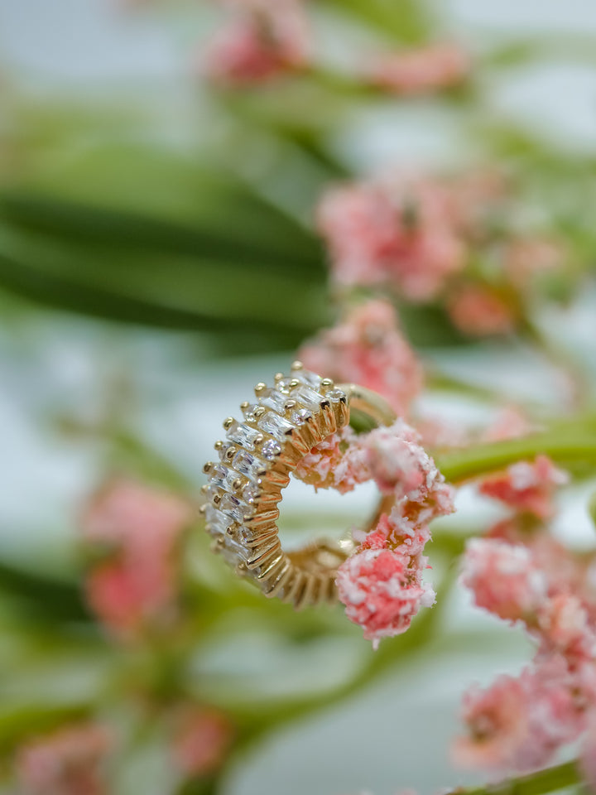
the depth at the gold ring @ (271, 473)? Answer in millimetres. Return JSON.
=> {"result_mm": 125}
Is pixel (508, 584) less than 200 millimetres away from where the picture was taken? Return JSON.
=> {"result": true}
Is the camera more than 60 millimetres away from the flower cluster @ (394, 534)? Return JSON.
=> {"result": true}
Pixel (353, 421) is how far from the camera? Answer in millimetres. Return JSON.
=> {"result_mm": 130}
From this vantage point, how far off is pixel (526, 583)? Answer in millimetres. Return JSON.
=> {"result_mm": 120}
